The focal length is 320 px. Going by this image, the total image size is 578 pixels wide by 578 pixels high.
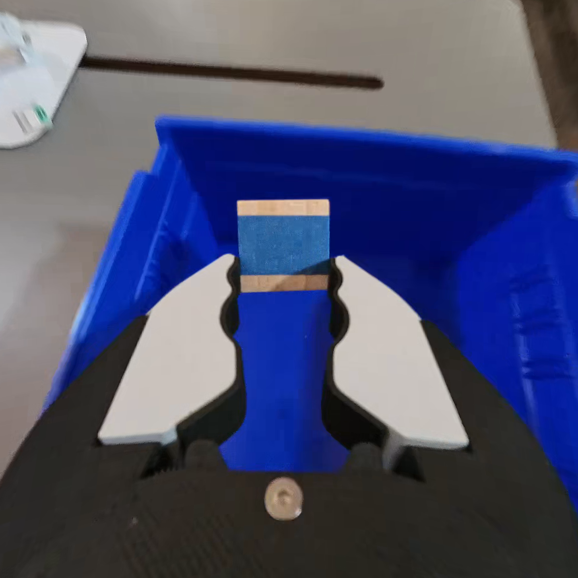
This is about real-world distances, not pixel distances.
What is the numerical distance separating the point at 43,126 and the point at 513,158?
14.32 inches

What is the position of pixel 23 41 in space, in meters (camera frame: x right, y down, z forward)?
(-0.255, -0.238, 0.295)

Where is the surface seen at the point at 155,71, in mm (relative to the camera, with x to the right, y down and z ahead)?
(-137, -223, 316)

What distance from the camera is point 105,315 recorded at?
133 millimetres

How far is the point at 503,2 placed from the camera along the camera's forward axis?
0.355 m

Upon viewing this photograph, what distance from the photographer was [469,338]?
216 millimetres

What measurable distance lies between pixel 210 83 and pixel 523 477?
36.8cm

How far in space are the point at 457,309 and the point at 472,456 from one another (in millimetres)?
190

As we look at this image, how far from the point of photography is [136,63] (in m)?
0.321

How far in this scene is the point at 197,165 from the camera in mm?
183

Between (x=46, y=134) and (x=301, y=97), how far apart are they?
24.0cm

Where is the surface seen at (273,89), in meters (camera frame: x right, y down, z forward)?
(-0.016, -0.198, 0.308)

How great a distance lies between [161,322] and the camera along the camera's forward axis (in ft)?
0.299

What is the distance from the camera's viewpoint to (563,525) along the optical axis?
54mm

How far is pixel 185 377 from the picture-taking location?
0.248 feet

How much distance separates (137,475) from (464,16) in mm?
497

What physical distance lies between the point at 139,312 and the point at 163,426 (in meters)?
0.105

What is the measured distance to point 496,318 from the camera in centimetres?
19.3
